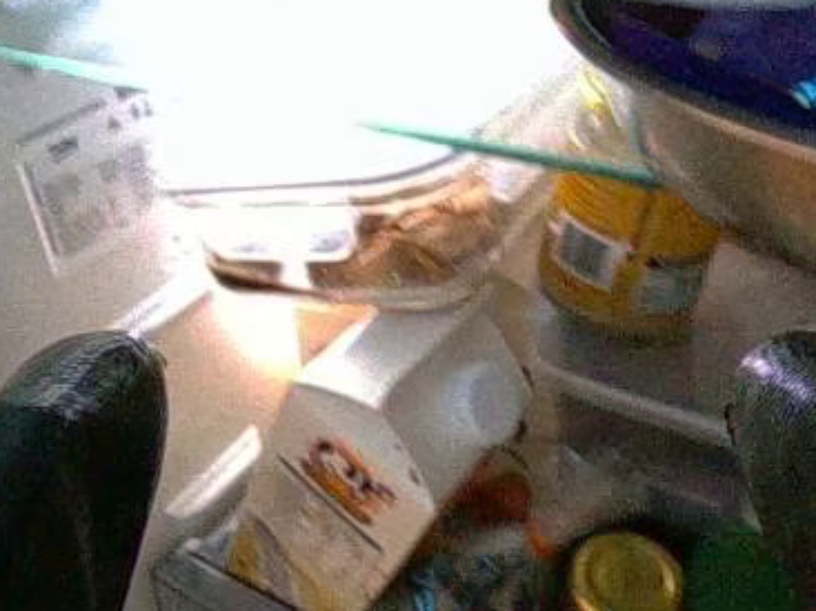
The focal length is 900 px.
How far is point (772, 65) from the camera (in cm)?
14.2
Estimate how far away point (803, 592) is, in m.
0.088
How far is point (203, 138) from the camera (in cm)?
33.3
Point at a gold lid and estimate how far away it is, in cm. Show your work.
Pixel: (628, 583)
Edge pixels: (570, 588), (681, 588)
Apparent size = 681 - 570 = 111 px
Real size ≈ 3.6 cm
Depth = focal length × real size / apparent size = 900 × 3.6 / 111 = 29.2 cm
